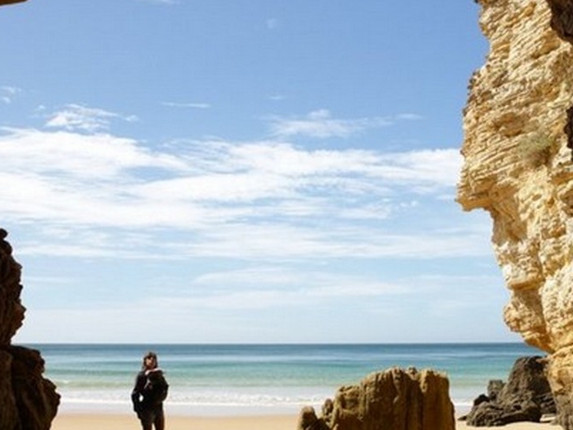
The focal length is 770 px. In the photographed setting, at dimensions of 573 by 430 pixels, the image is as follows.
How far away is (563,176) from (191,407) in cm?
2265

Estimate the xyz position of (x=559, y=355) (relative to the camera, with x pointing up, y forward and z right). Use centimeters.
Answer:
(-349, 1864, 675)

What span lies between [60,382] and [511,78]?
39.2 metres

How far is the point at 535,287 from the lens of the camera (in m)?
21.5

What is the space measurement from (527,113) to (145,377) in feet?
48.2

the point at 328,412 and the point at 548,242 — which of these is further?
the point at 548,242

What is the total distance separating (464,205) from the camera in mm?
24469

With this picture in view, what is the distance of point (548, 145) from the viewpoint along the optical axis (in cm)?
2004

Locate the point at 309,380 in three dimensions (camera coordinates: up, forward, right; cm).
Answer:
(-1224, 5726, 170)

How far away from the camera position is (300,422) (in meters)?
11.0

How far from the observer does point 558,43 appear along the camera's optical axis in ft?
65.7

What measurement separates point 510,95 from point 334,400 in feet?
43.9

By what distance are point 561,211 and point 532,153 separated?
2.28 meters

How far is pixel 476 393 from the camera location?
139ft

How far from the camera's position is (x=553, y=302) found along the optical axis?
18677 mm

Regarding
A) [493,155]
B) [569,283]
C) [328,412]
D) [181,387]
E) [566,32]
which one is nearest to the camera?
[566,32]

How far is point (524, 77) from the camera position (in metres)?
21.2

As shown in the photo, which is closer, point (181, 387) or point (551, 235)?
point (551, 235)

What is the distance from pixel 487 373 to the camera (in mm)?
62612

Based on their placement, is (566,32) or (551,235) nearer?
(566,32)

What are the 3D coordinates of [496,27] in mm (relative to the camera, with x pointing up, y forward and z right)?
(5667, 23050, 6334)

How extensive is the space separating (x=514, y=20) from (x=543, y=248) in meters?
7.07

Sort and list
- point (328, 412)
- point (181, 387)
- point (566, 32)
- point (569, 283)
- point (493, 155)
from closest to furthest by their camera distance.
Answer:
point (566, 32)
point (328, 412)
point (569, 283)
point (493, 155)
point (181, 387)
